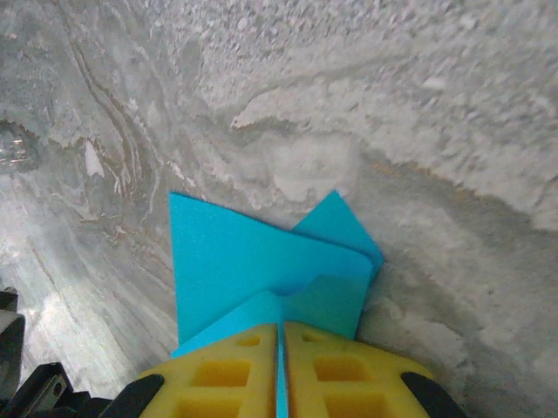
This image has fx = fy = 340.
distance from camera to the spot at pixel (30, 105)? Around 22 centimetres.
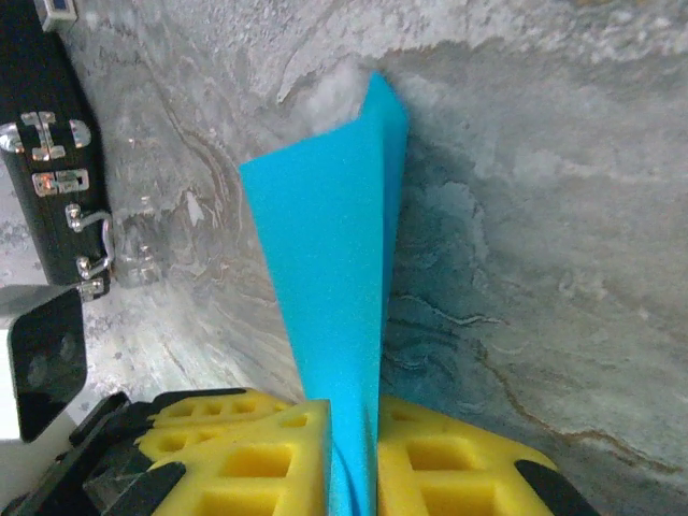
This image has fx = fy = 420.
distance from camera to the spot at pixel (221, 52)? Around 15 centimetres.
